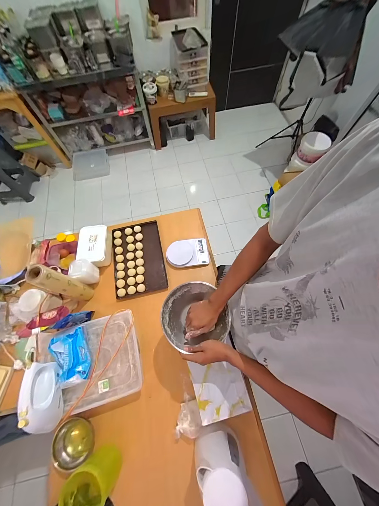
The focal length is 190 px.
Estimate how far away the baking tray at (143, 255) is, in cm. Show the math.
Edges: (129, 225), (143, 294)
Physical size ≈ 34.6 cm
Size in pixels = √((143 - 129)² + (294 - 225)²) = 70 px
Distance from the camera = focal length · physical size / size in pixels = 190 · 34.6 / 70 = 93.9 cm
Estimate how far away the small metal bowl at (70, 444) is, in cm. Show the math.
Edges: (72, 416), (72, 471)
Physical size ≈ 18.2 cm
Size in pixels = 471 - 416 = 55 px
Distance from the camera = focal length · physical size / size in pixels = 190 · 18.2 / 55 = 62.9 cm
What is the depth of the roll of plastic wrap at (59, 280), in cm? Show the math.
Edges: (26, 271), (91, 298)
Physical size ≈ 26.8 cm
Size in pixels = √((91 - 26)² + (298 - 271)²) = 70 px
Distance from the camera = focal length · physical size / size in pixels = 190 · 26.8 / 70 = 72.7 cm
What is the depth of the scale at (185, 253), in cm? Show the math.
Edges: (165, 255), (208, 252)
Physical size ≈ 20.5 cm
Size in pixels = √((208 - 165)² + (255 - 252)²) = 43 px
Distance from the camera = focal length · physical size / size in pixels = 190 · 20.5 / 43 = 90.6 cm
